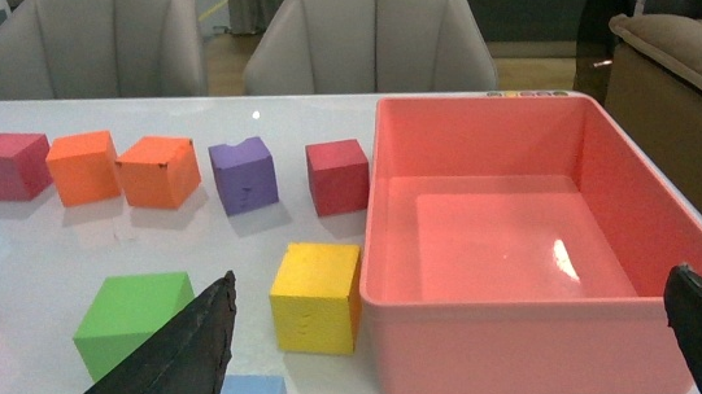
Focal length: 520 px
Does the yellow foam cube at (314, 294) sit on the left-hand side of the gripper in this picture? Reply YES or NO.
YES
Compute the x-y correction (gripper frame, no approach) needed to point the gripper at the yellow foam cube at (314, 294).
left 6.1 cm; down 19.9 cm
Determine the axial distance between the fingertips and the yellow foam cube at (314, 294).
20.4 cm
